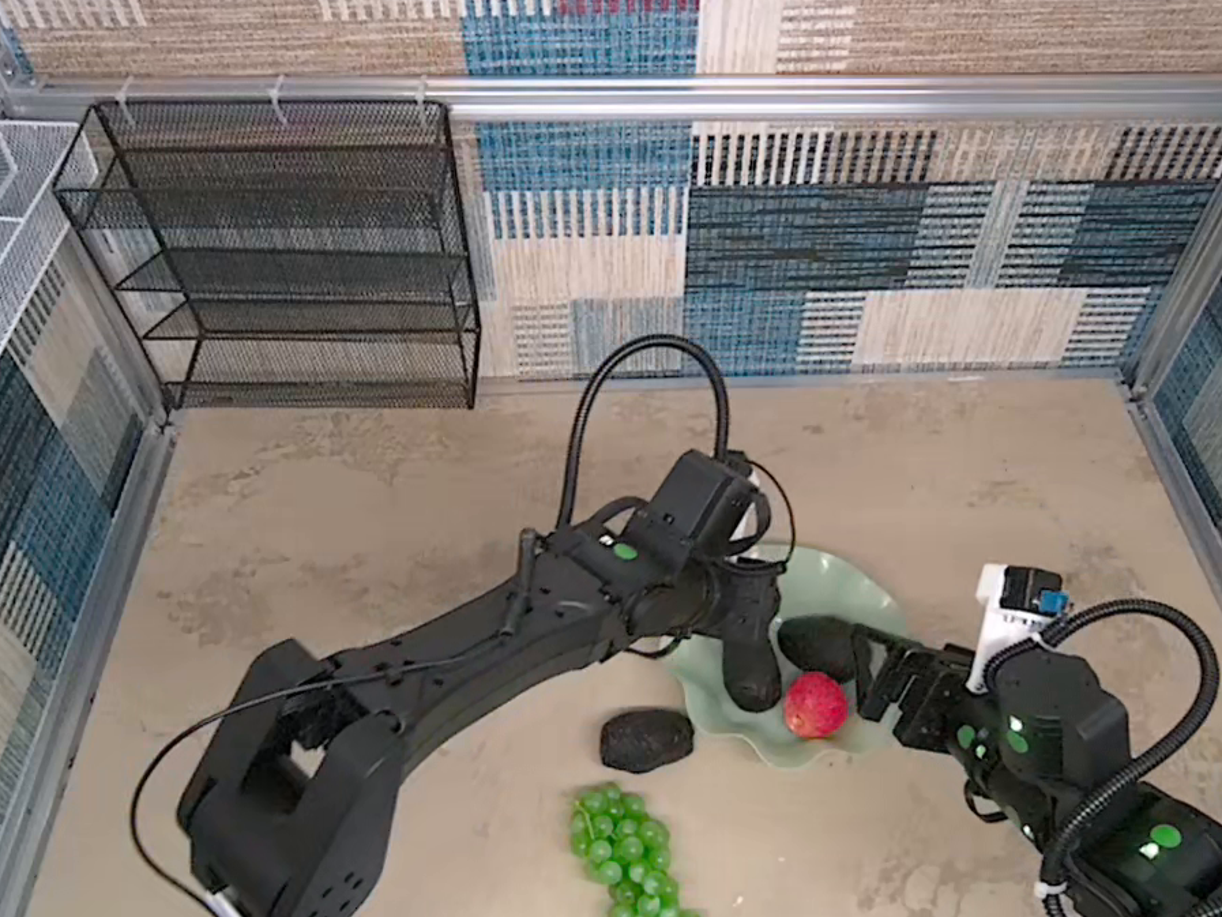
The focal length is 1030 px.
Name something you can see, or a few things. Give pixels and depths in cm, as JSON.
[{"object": "green fake grape bunch", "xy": [620, 841], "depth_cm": 83.9}, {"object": "aluminium corner frame post", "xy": [1215, 248], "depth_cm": 111.0}, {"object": "black wire mesh shelf rack", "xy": [264, 252], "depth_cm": 112.3}]
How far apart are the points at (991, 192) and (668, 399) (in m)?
0.419
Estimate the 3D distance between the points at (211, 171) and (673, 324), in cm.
52.5
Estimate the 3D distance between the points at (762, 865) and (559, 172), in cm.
69.4
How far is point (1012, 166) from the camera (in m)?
1.063
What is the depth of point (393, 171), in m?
1.045
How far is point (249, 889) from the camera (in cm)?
49.1
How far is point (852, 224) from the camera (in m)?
1.119
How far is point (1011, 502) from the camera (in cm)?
112.8
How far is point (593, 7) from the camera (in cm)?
91.8
